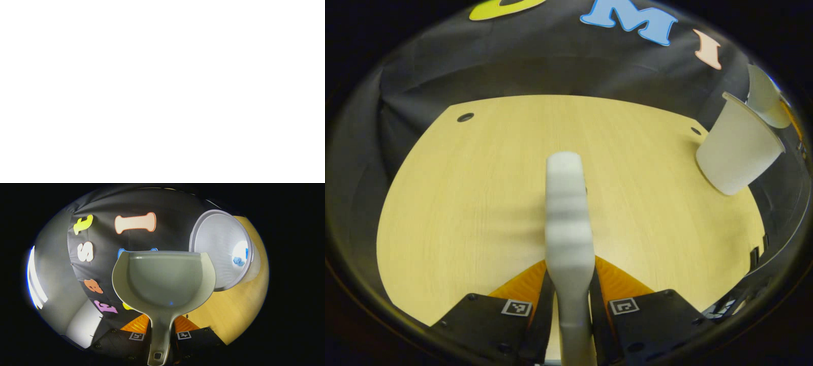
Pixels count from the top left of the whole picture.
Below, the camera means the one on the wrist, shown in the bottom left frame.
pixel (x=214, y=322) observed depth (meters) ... 0.291
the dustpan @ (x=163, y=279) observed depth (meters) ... 0.151
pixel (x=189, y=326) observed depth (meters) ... 0.083
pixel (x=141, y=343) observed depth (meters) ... 0.051
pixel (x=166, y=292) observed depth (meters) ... 0.144
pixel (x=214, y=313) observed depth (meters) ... 0.306
